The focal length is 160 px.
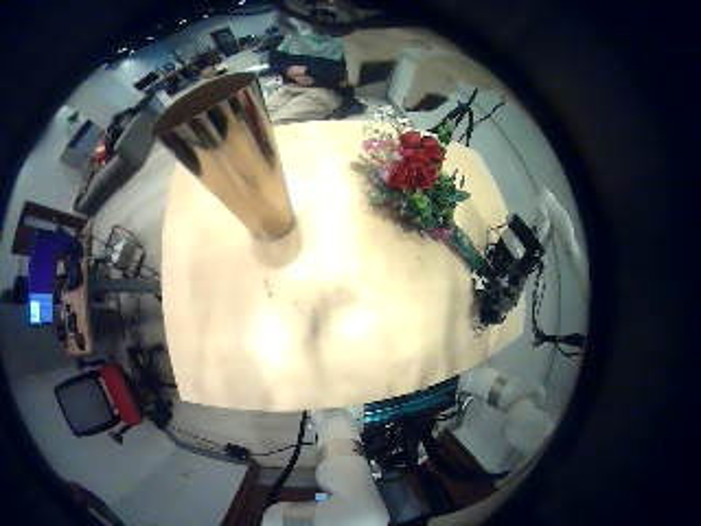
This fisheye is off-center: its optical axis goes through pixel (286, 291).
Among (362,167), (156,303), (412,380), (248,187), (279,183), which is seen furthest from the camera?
(156,303)

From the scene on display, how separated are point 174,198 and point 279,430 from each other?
151.1 cm

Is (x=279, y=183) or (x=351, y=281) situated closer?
(x=279, y=183)

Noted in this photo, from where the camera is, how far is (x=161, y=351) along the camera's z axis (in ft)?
3.847

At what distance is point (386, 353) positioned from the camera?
11.84 inches

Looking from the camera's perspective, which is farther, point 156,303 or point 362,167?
point 156,303

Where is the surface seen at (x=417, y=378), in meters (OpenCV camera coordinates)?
(0.294, 0.199, 0.287)

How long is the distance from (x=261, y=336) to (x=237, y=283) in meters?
0.124

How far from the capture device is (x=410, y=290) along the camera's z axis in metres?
0.299

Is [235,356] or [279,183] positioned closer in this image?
[279,183]

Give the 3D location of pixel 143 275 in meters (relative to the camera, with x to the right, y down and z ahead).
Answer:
(-1.288, -0.149, 1.132)

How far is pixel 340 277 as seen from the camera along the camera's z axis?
31.9 centimetres

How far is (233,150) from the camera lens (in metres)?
0.106

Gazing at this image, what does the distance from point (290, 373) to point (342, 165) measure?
0.500 m

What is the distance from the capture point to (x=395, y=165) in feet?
0.638

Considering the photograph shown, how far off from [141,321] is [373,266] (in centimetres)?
186.6

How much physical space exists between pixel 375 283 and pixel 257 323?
0.258 meters

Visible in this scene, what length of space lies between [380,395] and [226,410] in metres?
1.259

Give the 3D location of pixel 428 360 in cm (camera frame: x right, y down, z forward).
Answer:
(31.8, 15.8, 28.5)

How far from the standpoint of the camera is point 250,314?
33.9cm

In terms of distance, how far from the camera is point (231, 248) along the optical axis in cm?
35.0

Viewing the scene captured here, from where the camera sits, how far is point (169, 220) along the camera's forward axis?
379mm

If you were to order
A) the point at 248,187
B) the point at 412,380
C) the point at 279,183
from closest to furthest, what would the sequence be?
the point at 248,187 → the point at 279,183 → the point at 412,380
